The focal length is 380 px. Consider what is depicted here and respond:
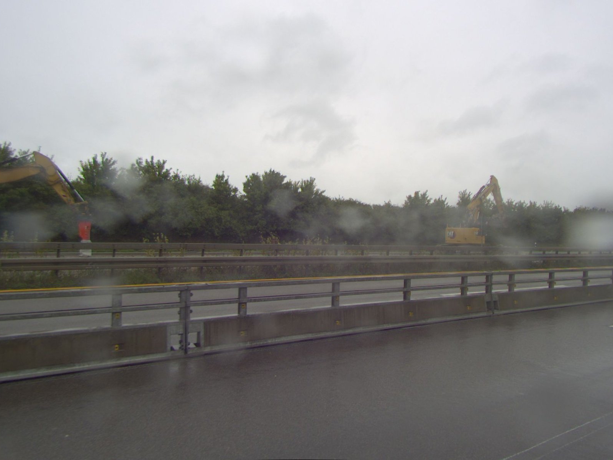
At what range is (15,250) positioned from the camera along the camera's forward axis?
390 inches

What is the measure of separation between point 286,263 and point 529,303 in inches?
320

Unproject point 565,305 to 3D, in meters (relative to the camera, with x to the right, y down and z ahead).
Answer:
(5.97, 1.68, 8.74)

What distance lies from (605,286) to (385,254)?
7538 mm

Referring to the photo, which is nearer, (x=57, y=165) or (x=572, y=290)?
(x=572, y=290)

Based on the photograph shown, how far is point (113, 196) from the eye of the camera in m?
33.1

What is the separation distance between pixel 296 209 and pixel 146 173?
1592 cm

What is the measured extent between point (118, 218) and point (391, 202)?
33794mm

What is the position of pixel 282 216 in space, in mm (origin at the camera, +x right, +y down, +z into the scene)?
(-2660, -1444, 40733)

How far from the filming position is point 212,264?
1225cm

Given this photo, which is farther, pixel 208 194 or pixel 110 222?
pixel 208 194

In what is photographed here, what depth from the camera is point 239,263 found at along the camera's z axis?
41.7 feet

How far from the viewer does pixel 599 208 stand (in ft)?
253

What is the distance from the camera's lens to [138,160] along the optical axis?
113 feet

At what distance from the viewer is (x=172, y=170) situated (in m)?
37.1

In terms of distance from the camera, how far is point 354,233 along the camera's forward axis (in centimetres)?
4443

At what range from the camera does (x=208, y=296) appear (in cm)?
850

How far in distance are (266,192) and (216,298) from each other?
3193 cm

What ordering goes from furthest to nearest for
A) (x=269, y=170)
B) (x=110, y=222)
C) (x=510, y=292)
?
(x=269, y=170), (x=110, y=222), (x=510, y=292)

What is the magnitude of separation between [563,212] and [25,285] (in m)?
82.0

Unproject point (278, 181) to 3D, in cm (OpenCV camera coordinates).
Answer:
(-309, -504, 4128)

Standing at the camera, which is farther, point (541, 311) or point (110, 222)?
point (110, 222)

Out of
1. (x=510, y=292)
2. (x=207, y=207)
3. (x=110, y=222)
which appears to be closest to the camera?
(x=510, y=292)
